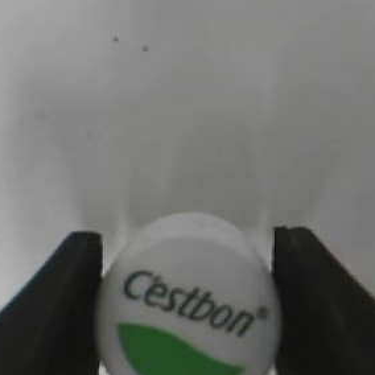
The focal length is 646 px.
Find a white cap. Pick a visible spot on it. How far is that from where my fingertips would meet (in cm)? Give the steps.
Where the fingertips would meet: pixel (189, 279), depth ≈ 12.1 cm
White cap: pixel (186, 316), depth ≈ 10.8 cm
Forward = object depth - fingertip depth = 10.8 - 12.1 = -1.3 cm
Right of the fingertips ≈ 0.0 cm
Down from the fingertips ≈ 0.3 cm
Total distance = √(forward² + right² + down²) = √((-1.3)² + 0.0² + 0.3²) = 1.3 cm
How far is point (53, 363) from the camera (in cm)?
8.3
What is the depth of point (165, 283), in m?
0.108
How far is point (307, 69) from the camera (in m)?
0.120
